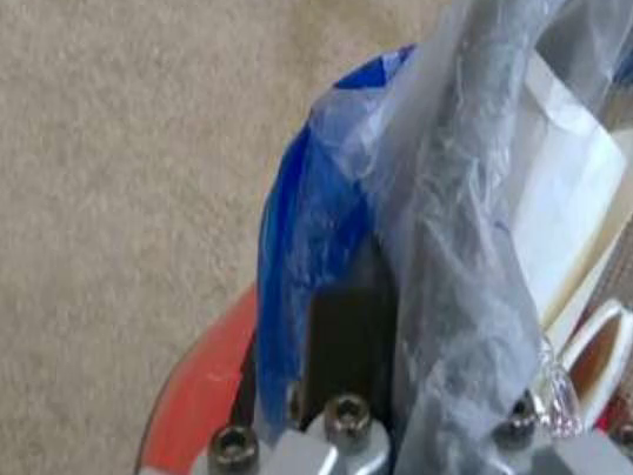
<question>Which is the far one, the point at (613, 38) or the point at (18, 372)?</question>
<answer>point at (18, 372)</answer>
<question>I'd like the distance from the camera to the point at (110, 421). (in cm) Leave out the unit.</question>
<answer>44.0</answer>
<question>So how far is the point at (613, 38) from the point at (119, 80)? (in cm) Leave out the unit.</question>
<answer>49.1</answer>
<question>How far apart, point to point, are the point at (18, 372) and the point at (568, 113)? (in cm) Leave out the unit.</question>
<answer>40.3</answer>
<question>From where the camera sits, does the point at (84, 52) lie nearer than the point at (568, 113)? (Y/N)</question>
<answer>N</answer>
